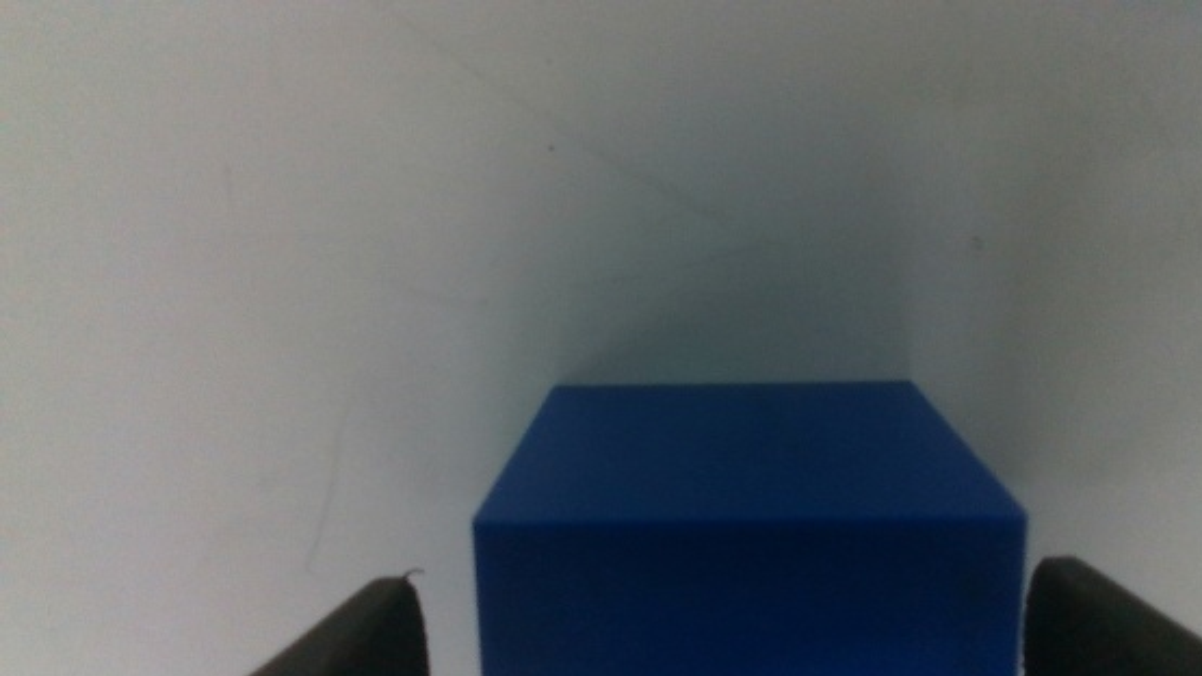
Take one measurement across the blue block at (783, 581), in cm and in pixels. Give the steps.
Real size ≈ 5.5 cm
Endpoints: (477, 581), (1021, 581)
Size in pixels = 1021 - 477 = 544 px
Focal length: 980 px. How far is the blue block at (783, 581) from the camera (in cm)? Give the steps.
Distance from the camera = focal length · real size / size in pixels = 980 · 5.5 / 544 = 9.9 cm
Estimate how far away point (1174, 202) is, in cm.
13.9
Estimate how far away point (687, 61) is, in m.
0.133
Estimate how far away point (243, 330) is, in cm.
14.2
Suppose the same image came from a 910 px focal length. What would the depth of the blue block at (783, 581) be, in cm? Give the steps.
Distance from the camera = focal length · real size / size in pixels = 910 · 5.5 / 544 = 9.2 cm
